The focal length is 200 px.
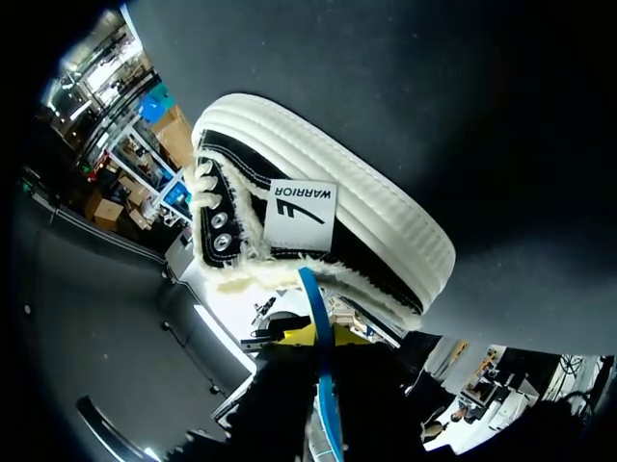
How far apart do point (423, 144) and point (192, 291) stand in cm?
354.7

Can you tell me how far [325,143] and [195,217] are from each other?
9.6 centimetres

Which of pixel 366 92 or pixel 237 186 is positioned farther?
pixel 237 186

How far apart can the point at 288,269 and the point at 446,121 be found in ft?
0.314

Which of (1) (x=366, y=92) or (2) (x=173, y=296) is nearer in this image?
(1) (x=366, y=92)

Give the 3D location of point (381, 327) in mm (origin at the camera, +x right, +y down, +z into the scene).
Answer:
(414, 569, 1273)

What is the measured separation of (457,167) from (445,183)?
1.1 cm

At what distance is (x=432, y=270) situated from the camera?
0.094 meters

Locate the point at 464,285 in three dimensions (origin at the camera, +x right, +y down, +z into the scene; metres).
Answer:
(0.102, 0.029, 0.117)

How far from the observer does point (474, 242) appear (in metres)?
0.082

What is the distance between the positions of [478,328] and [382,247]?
15.6 cm

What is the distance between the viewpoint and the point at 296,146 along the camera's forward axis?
0.102 meters

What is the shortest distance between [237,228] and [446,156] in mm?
109

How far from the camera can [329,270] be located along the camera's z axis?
0.322ft

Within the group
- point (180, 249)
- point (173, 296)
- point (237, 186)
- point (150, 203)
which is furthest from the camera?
point (180, 249)

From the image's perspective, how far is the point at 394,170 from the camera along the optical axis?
0.301 ft

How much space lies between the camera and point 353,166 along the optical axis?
0.332 ft

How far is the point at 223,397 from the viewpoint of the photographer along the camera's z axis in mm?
2116

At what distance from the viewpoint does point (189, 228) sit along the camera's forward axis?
9.784ft

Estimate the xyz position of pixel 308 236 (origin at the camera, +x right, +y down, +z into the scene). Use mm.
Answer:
(-6, -4, 99)

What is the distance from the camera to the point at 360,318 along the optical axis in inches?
54.89

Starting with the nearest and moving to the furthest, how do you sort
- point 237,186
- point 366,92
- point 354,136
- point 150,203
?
point 366,92
point 354,136
point 237,186
point 150,203

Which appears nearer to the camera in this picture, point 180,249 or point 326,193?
point 326,193
